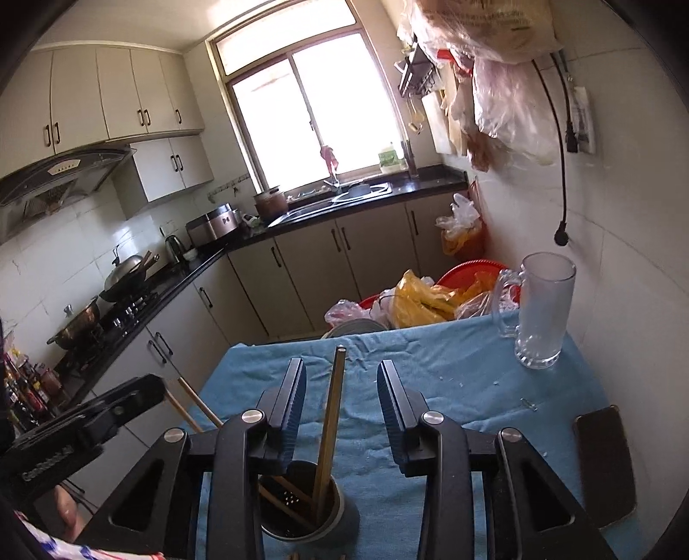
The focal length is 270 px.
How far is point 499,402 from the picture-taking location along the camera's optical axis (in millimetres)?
285

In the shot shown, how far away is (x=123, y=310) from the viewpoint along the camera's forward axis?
0.934 metres

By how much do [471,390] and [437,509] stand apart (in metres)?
0.328

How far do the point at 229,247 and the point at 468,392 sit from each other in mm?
1542

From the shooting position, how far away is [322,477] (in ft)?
0.587

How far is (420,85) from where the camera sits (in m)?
1.073

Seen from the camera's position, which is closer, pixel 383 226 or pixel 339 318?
pixel 339 318

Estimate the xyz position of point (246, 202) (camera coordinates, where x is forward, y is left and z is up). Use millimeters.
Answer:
(1894, 732, 752)

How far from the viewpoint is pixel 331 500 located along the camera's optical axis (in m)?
0.183

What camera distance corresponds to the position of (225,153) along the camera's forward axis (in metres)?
1.700

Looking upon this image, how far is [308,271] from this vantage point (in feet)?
4.990

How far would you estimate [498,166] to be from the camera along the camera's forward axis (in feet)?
2.238

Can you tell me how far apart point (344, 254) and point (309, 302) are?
0.397 metres

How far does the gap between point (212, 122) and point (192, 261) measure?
1141mm

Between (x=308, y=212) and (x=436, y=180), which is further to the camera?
(x=308, y=212)

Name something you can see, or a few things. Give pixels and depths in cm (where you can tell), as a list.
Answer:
- glass mug (542, 310)
- chopstick (331, 414): 17.9 cm
- dark phone (605, 465)

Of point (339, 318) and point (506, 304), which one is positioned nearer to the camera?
point (506, 304)

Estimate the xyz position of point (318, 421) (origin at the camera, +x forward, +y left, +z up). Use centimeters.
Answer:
(35.8, 3.2, -18.2)
